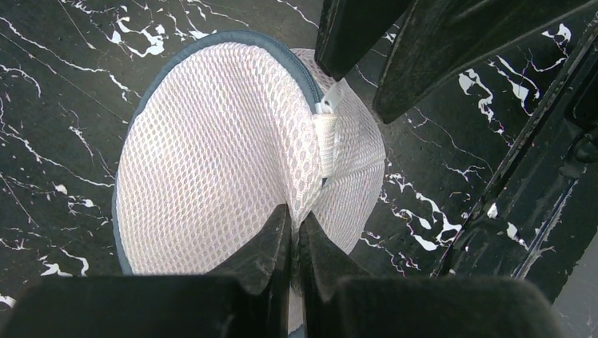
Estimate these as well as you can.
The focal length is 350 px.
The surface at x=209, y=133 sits 17 cm from the camera.
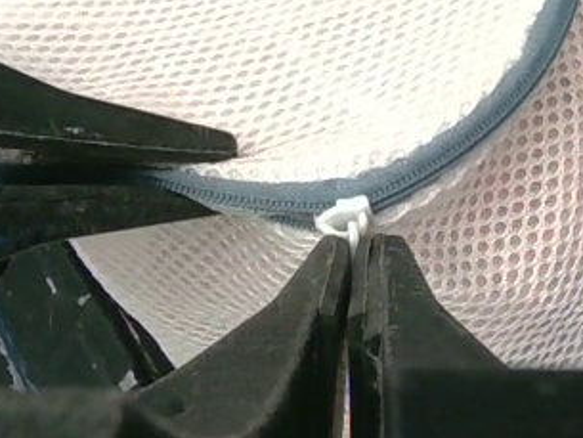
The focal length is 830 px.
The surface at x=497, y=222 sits 17 cm from the camera.
